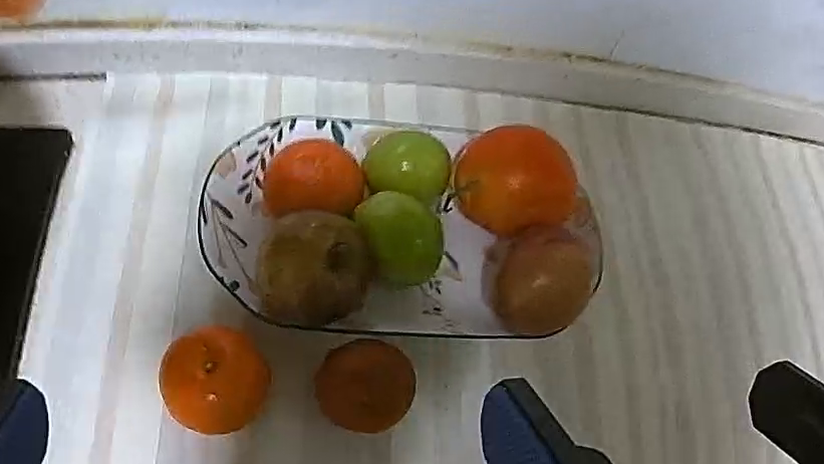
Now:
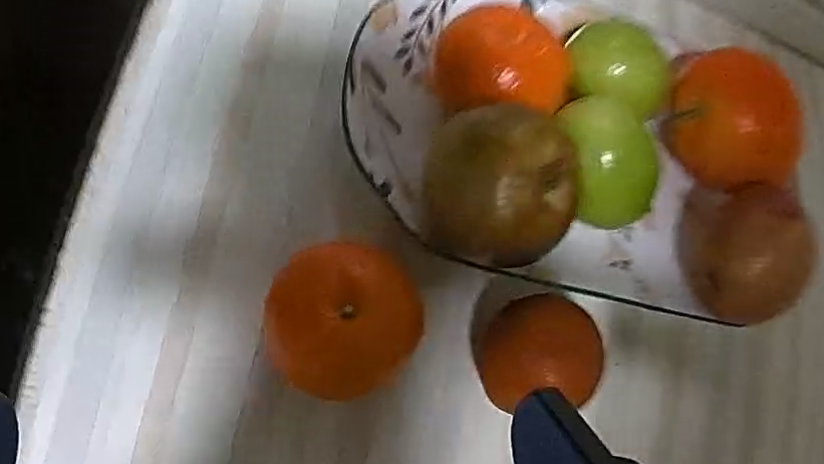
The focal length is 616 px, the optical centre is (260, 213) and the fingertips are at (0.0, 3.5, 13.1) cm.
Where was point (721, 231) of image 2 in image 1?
[505, 268]
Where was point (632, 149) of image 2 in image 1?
[413, 224]
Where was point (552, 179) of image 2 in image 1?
[337, 260]
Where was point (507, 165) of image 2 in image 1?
[302, 257]
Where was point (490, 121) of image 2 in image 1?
[289, 227]
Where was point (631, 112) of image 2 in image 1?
[412, 197]
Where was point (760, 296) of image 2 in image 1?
[545, 311]
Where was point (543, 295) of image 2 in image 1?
[358, 341]
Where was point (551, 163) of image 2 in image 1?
[332, 249]
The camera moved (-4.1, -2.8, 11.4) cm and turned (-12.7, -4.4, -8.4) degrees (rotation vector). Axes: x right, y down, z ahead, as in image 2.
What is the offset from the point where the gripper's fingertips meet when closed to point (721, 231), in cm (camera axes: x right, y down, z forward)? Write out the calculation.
In image 1: (505, 268)
Lens distortion: too large to triangulate
Depth by eye ≈ 22.5 cm
Right of the camera ≈ 21.2 cm
Down from the camera ≈ 0.8 cm
Offset = (right, down, depth) − fingertips = (21.2, 0.8, 22.5) − (0.0, 3.5, 13.1) = (21.2, -2.7, 9.4) cm
Is that point where the fingertips would close? no
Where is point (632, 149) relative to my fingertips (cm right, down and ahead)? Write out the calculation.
In image 1: (413, 224)
Lens distortion: too large to triangulate
Depth by eye ≈ 23.0 cm
Right of the camera ≈ 16.1 cm
Down from the camera ≈ -2.8 cm
Offset = (right, down, depth) − fingertips = (16.1, -2.8, 23.0) − (0.0, 3.5, 13.1) = (16.1, -6.3, 9.9) cm
Is that point where the fingertips would close? no
